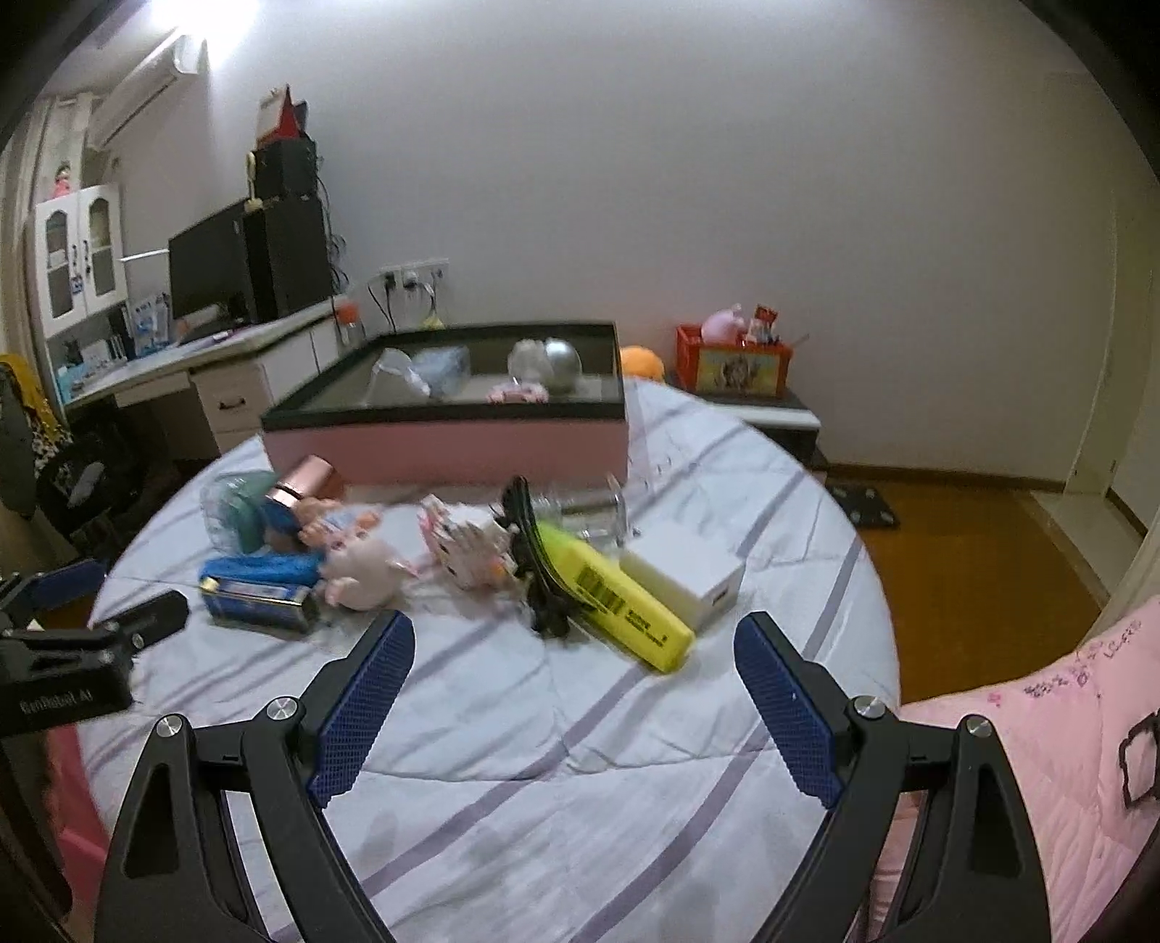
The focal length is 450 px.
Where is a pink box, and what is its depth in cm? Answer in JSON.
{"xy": [573, 437], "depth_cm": 27.5}
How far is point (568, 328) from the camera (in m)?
0.457
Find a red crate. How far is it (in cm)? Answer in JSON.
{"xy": [707, 368], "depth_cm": 119.4}
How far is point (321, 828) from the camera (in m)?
0.043
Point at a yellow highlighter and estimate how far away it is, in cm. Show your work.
Position in the image: (626, 610)
Opposite edges: (588, 618), (626, 574)
Size in pixels = sqrt((626 - 588)^2 + (618 - 574)^2) = 58 px
True size: about 2.6 cm
Depth = focal length * true size / size in pixels = 450 * 2.6 / 58 = 20.2 cm
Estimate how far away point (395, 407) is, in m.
0.272
